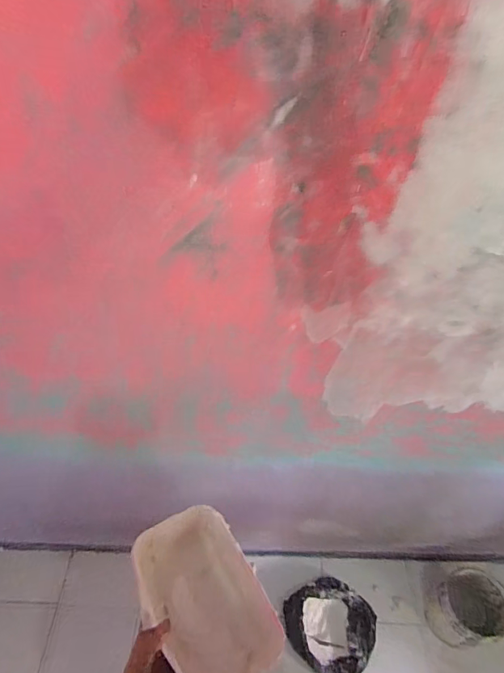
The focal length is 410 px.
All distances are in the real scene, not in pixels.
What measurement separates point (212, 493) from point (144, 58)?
0.963 metres

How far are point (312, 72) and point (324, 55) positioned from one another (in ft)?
0.056

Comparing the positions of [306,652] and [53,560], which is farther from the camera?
[53,560]

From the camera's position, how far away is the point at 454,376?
0.744 meters

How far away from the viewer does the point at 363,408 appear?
0.824m

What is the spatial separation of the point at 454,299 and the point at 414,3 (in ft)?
1.269

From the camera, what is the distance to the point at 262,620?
1.603 feet

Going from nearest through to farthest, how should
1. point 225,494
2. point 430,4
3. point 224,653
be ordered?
point 430,4 < point 224,653 < point 225,494

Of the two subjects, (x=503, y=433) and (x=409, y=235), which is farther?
(x=503, y=433)

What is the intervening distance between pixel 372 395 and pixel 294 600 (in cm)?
95.5

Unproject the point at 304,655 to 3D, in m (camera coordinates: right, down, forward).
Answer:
(0.164, 0.995, 1.301)

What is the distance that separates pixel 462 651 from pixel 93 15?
6.013 ft

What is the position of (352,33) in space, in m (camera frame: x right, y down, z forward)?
(0.091, -0.273, 0.374)

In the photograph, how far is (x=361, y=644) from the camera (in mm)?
1334

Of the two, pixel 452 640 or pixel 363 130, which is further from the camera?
pixel 452 640

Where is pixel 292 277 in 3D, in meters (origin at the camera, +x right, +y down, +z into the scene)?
(0.056, -0.081, 0.574)

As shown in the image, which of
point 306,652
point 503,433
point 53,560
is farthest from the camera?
point 53,560

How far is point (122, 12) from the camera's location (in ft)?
1.184

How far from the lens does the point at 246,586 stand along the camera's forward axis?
1.699ft

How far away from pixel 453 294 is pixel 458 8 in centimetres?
35.6

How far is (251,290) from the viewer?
59.6 centimetres

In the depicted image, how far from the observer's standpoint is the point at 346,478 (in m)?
1.150

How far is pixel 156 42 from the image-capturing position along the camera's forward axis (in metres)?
0.378
